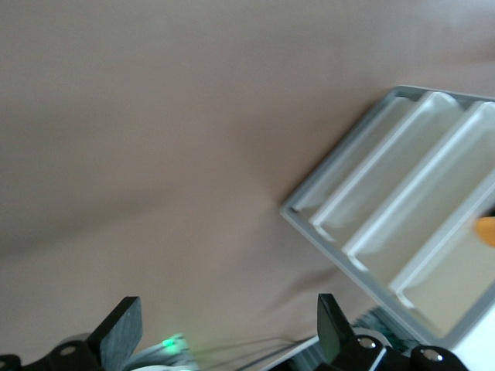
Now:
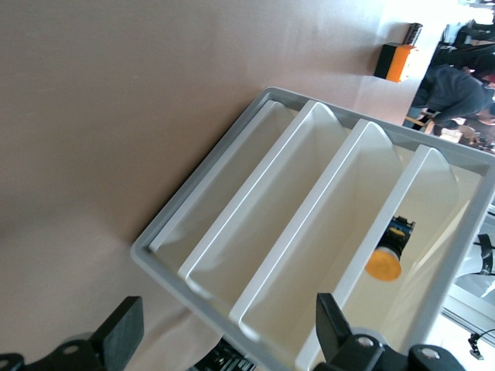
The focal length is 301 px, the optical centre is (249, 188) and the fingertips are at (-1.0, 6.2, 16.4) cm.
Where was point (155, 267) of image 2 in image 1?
[297, 221]
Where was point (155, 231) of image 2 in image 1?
[297, 196]
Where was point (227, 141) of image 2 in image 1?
[355, 131]
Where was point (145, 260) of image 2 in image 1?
[290, 216]
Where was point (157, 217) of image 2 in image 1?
[300, 186]
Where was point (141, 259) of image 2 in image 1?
[288, 215]
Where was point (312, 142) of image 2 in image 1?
[435, 126]
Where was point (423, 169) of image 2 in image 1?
out of view
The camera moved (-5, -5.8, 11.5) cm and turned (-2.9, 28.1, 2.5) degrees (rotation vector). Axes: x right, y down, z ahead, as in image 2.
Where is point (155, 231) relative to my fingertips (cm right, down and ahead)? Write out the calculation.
Match in image 1: (297, 196)
Lens distortion: small
Without the rotation = (297, 196) rotated by (2.9, -28.1, -2.5) degrees = (145, 182)
Shift in y = 182 − 231 = -49 px
Pixels from centre = 182 − 188 = -6 px
Depth = (focal length × move down − pixels from centre × move ahead) / shift = (301 × (-5.8) − (-6) × 11.5) / (-49) = (-1745.8 − (-69)) / (-49) = -1676.8 / (-49) = 34.2 cm
Right of the camera ≈ -10.9 cm
Down from the camera ≈ 4.9 cm
Offset = (right, down, depth) − fingertips = (-10.9, 4.9, 34.2) − (-1.0, 6.2, 16.4) = (-9.9, -1.3, 17.8) cm
Between the fingers? no
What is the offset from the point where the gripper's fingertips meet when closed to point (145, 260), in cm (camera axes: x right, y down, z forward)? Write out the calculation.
Match in image 1: (290, 216)
Lens distortion: small
Without the rotation = (290, 216) rotated by (2.9, -28.1, -2.5) degrees = (138, 203)
Shift in y = 203 − 260 = -57 px
Pixels from centre = 203 − 188 = 15 px
Depth = (focal length × move down − pixels from centre × move ahead) / shift = (301 × (-5.8) − 15 × 11.5) / (-57) = (-1745.8 − 172.5) / (-57) = -1918.3 / (-57) = 33.7 cm
Right of the camera ≈ -11.8 cm
Down from the camera ≈ 8.0 cm
Offset = (right, down, depth) − fingertips = (-11.8, 8.0, 33.7) − (-1.0, 6.2, 16.4) = (-10.8, 1.8, 17.3) cm
Between the fingers? no
